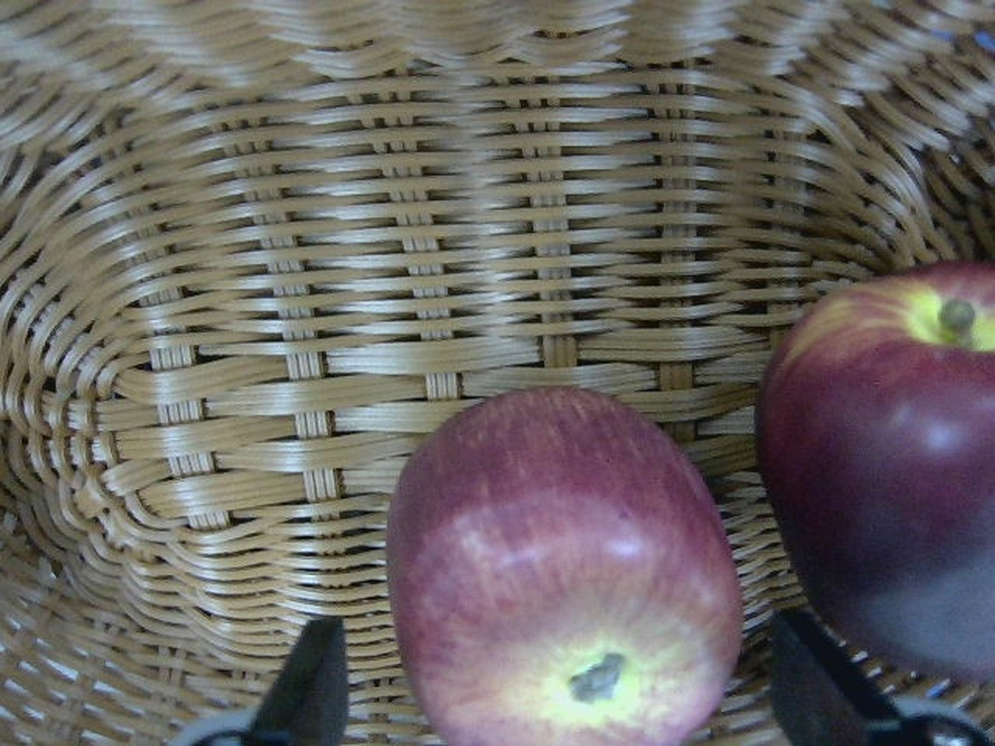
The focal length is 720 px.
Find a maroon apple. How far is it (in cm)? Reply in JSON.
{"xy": [568, 610], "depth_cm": 13.0}
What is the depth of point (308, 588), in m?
0.208
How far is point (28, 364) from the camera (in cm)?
18.4
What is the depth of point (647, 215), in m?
0.180
